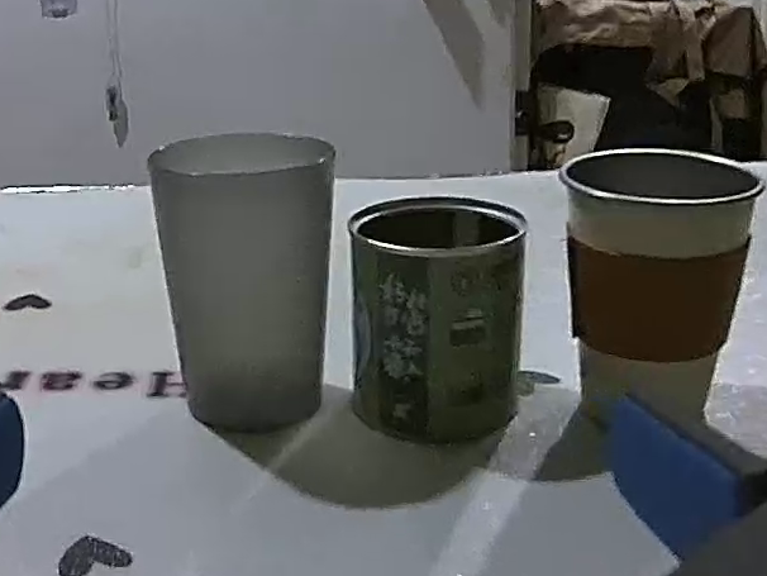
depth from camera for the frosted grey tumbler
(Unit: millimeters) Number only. 362
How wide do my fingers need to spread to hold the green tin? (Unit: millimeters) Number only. 68
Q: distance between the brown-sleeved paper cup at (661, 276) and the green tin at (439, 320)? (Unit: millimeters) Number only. 85
